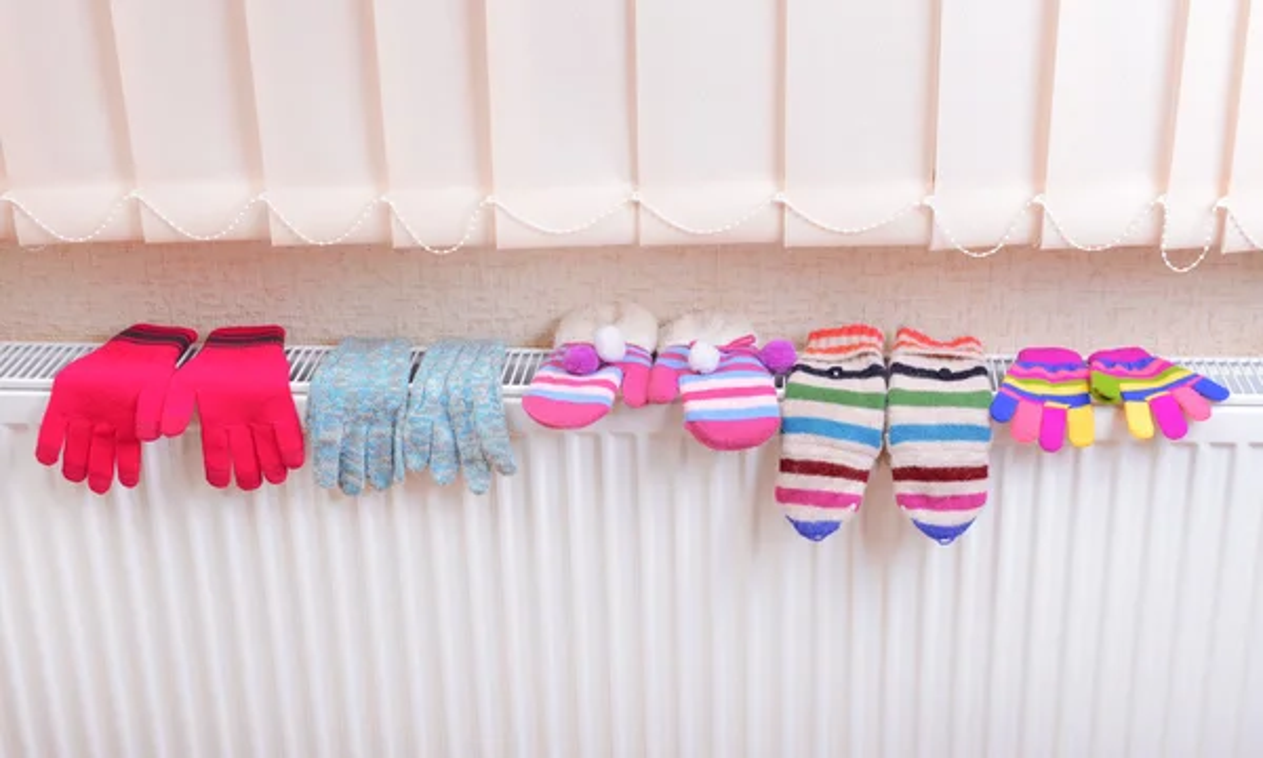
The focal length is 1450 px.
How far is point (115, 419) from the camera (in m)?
1.327
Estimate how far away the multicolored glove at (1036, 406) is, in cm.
126.7
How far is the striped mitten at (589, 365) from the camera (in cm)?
131.0
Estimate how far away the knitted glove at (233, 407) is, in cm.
132.1
